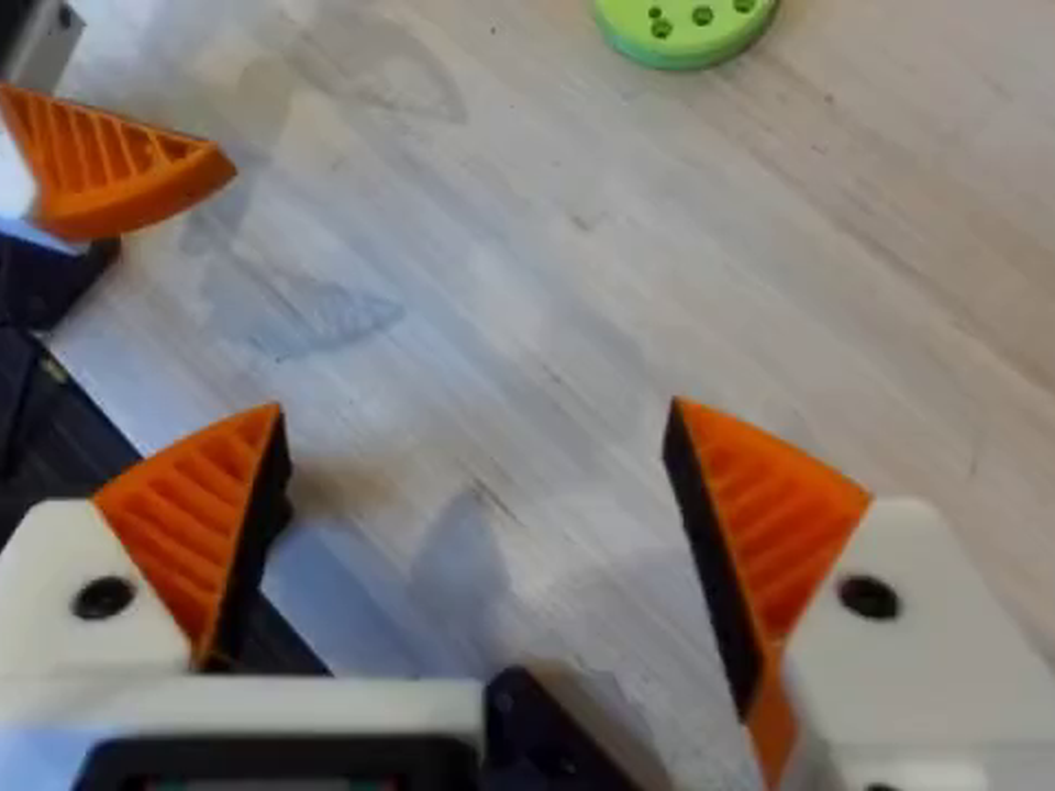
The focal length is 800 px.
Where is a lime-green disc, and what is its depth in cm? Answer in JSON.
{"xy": [678, 34], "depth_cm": 37.2}
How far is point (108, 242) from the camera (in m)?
0.430
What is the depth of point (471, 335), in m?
0.394
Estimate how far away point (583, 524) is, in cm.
37.3
